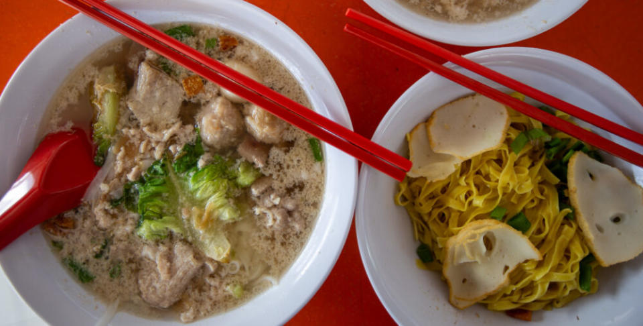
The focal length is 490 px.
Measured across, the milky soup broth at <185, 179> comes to 15.1 centimetres.
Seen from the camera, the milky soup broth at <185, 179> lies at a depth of 25.4 centimetres.
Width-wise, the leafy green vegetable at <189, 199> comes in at 7.7 centimetres.
